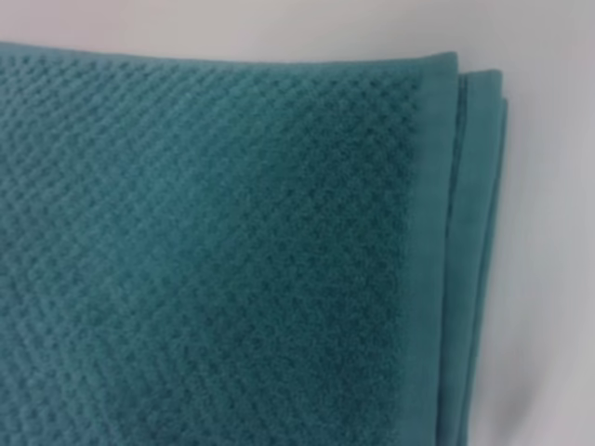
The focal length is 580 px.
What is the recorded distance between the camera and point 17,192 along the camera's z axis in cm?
24.3

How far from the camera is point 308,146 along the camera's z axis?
9.19 inches

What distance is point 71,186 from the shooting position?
24.1 cm

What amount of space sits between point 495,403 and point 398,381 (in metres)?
0.04

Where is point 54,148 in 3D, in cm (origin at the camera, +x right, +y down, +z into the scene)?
(-9.5, -2.9, 24.3)

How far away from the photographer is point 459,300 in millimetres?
224

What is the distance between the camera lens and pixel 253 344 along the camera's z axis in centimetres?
22.4

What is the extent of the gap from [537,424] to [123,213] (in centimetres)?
18.3

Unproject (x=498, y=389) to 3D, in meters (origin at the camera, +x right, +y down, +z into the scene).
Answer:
(0.084, 0.067, 0.227)

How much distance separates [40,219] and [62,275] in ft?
0.08

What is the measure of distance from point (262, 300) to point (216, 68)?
0.10 metres

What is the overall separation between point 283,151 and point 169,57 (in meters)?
0.07

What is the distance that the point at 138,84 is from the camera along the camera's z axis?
24.4cm

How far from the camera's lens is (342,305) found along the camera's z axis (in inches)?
8.76

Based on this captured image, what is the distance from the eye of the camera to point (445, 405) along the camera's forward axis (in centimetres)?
22.3

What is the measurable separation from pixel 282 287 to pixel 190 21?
4.74 inches

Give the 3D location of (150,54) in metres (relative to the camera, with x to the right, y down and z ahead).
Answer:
(-0.056, -0.070, 0.248)

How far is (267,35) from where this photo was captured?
0.804 feet
